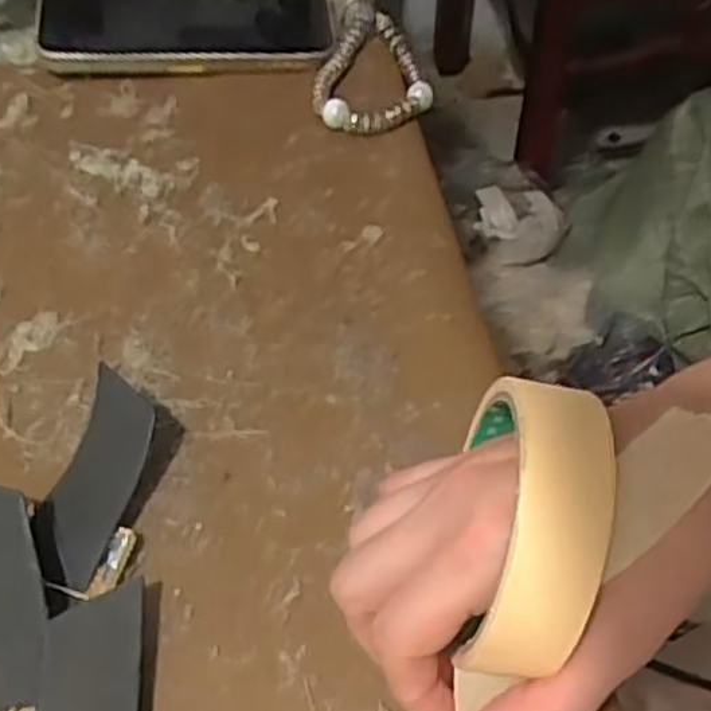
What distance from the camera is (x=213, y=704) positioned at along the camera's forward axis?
28.0 centimetres

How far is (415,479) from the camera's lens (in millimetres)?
289

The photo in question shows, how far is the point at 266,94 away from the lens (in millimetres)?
520

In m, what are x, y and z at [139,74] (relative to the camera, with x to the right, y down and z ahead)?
(-0.114, -0.142, 0.528)

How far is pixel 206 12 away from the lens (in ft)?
2.00

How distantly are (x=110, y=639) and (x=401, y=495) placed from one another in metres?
0.11

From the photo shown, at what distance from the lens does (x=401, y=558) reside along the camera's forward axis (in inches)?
9.99

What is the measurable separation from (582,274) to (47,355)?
38.77 inches

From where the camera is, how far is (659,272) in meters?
1.25

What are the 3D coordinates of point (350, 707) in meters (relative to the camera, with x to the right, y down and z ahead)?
(-0.002, 0.116, 0.278)

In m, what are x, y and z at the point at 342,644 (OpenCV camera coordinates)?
(-0.005, 0.099, 0.293)

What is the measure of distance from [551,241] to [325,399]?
3.239 ft

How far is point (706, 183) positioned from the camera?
1190 millimetres

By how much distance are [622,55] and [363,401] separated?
109.3 centimetres

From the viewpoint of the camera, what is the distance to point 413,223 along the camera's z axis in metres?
0.45

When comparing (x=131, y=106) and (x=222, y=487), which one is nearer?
(x=222, y=487)

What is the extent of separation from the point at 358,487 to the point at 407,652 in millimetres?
104

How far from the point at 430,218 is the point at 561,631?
26.2 centimetres

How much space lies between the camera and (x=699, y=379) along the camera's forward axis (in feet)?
0.90
